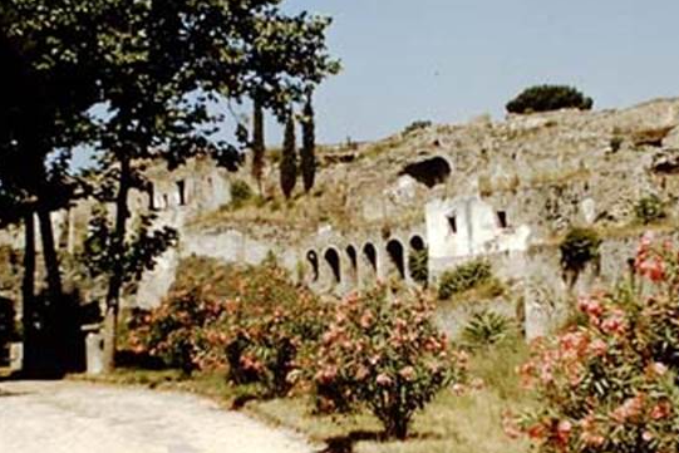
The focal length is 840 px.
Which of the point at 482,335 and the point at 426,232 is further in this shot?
the point at 426,232

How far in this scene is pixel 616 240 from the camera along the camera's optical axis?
2155 centimetres

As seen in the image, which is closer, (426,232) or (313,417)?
(313,417)

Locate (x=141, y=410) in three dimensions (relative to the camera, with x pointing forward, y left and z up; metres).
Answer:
(10.49, 2.47, -2.30)

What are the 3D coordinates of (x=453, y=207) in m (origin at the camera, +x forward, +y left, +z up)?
(29.03, -3.97, 0.65)

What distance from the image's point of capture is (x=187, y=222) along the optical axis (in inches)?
1512

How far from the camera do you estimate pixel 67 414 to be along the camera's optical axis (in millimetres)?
9570

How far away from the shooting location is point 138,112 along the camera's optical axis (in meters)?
15.9

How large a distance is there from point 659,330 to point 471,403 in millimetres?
6931

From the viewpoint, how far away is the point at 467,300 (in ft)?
77.1

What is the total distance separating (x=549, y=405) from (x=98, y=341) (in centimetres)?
1439

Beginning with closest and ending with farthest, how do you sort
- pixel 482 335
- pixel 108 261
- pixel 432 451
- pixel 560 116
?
pixel 432 451, pixel 108 261, pixel 482 335, pixel 560 116

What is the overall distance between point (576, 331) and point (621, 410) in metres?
0.53

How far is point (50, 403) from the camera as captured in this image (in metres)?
10.6

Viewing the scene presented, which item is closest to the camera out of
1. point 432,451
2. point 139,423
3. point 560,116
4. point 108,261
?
point 432,451

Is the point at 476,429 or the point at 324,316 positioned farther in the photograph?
the point at 324,316

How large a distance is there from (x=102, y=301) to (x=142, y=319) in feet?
42.6

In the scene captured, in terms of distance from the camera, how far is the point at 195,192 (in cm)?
4074

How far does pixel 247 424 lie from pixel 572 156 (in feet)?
85.3

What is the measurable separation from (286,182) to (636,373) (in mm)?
39584

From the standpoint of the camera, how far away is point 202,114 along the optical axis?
650 inches

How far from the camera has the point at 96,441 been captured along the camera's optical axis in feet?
25.4

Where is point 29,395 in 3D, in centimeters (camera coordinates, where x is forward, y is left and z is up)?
(1163, 425, -233)
